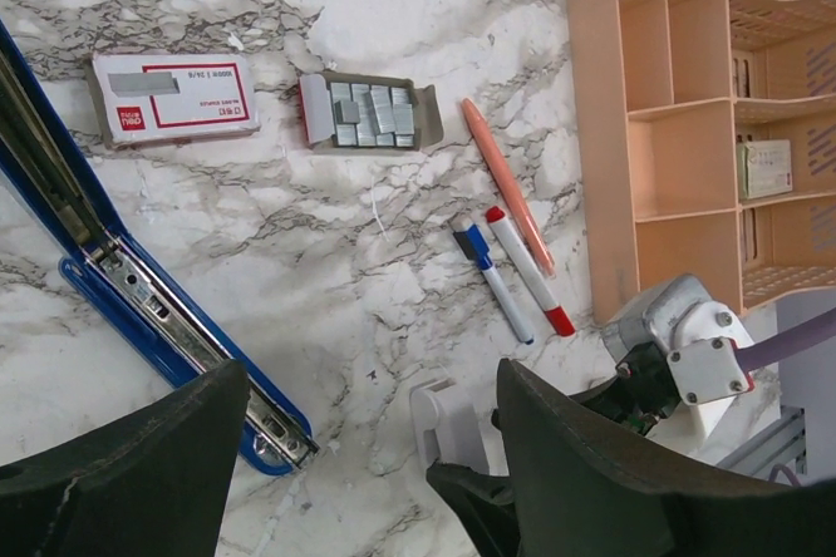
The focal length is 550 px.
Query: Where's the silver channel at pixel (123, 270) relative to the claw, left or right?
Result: left
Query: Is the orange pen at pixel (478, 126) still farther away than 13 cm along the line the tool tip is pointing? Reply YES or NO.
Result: YES
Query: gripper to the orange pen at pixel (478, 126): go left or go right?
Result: right
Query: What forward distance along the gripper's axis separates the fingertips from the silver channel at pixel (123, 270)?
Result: about 7.2 cm
